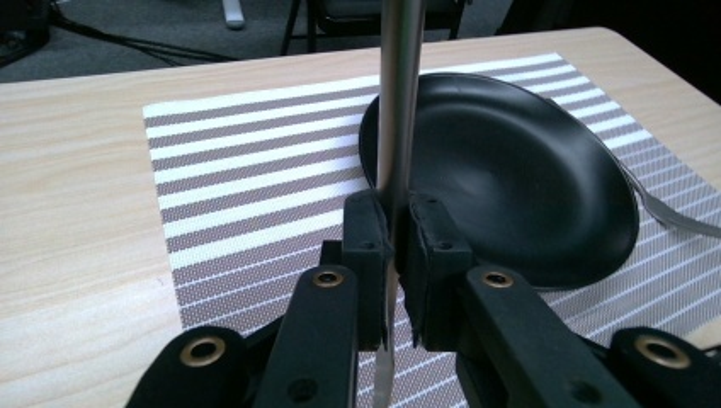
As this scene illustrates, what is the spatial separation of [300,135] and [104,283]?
0.165 meters

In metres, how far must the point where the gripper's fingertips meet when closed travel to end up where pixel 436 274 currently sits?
0.036

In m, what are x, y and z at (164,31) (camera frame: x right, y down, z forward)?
(-0.742, -0.653, 1.382)

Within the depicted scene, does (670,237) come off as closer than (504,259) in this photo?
No

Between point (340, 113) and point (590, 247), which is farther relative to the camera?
point (340, 113)

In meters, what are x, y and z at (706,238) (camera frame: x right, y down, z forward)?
(0.280, 0.028, 0.296)

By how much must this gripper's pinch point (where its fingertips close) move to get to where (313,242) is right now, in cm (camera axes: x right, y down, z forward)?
(-4.0, 1.7, 12.7)

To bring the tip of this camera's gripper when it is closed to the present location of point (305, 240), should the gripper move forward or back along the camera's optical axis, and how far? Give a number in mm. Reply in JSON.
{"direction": "forward", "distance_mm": 127}

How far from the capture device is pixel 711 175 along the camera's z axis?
34.6cm

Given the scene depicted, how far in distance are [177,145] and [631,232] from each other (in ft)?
1.074

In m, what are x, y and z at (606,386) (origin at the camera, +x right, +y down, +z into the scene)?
(0.032, 0.024, 0.048)

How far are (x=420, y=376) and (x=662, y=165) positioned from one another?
31.6cm

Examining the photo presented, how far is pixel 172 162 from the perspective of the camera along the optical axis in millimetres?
261

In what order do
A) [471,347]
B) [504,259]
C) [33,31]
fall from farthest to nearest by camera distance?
[33,31] → [504,259] → [471,347]

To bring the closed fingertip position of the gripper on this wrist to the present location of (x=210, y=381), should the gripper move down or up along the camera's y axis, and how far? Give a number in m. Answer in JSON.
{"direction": "down", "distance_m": 0.017}

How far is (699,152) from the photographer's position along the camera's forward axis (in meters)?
0.365

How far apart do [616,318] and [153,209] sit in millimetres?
310

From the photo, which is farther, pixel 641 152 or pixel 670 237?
pixel 641 152

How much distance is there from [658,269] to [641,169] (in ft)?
0.363

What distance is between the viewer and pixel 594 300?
24.6 centimetres

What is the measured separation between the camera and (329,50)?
1433 mm

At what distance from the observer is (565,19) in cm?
133.6

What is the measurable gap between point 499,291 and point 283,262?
178 mm

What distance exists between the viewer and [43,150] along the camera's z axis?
0.252 metres

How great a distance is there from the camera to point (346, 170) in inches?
11.04

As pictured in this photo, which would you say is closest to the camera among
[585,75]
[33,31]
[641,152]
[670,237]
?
[670,237]

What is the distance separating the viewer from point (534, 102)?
32.8 cm
